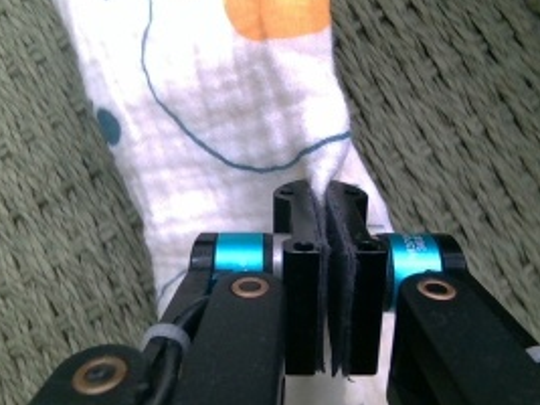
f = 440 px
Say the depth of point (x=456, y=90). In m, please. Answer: The depth is 0.149 metres.
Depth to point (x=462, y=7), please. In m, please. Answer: Estimated at 0.151 metres.
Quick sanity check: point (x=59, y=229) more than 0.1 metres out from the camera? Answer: Yep
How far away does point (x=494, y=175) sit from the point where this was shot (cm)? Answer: The camera is 14.5 centimetres from point (x=494, y=175).
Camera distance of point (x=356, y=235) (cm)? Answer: I'd estimate 8.3 centimetres.
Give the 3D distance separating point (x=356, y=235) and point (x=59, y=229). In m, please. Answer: They're about 0.113 metres apart.
